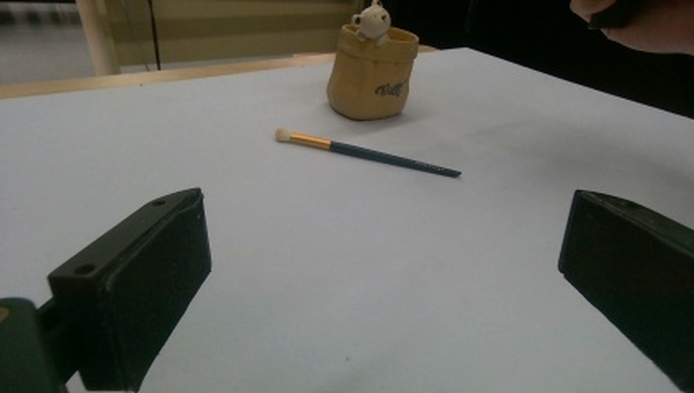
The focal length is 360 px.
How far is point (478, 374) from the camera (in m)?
0.16
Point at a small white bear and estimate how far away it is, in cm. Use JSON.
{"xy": [372, 17], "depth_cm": 29.6}
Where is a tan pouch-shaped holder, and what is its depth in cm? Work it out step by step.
Pixel: (372, 81)
Endpoints: (336, 53), (411, 71)
Apparent size = √((411 − 336)² + (71 − 53)²) = 77 px
Actual size ≈ 7.4 cm
Depth = focal length × actual size ÷ apparent size = 360 × 7.4 ÷ 77 = 34.6 cm
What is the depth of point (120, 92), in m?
0.34
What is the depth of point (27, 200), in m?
0.20
